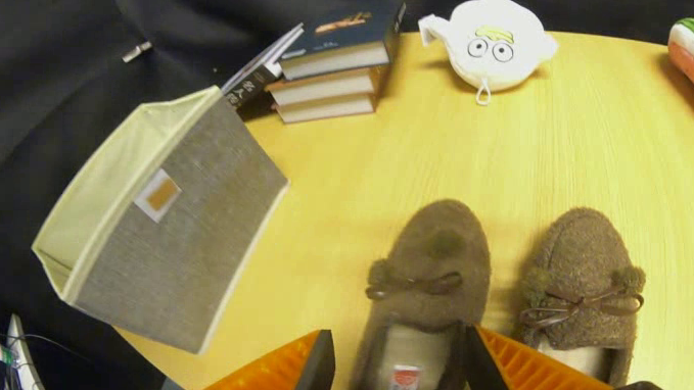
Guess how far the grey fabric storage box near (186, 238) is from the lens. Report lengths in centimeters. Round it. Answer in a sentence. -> In camera coordinates, the grey fabric storage box near (186, 238) has a depth of 30 centimetres.
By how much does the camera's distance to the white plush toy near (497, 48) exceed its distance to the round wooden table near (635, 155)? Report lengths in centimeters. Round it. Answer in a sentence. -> In this image, the white plush toy near (497, 48) is behind the round wooden table near (635, 155) by roughly 9 centimetres.
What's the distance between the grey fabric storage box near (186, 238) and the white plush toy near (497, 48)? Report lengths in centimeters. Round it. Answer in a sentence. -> The grey fabric storage box near (186, 238) and the white plush toy near (497, 48) sit about 43 centimetres from each other.
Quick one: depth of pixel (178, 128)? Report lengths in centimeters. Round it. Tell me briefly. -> Measured from the camera, pixel (178, 128) is 27 centimetres away.
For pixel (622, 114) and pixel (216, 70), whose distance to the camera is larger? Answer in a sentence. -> Comparing pixel (622, 114) with pixel (216, 70), the object at greater depth is pixel (216, 70).
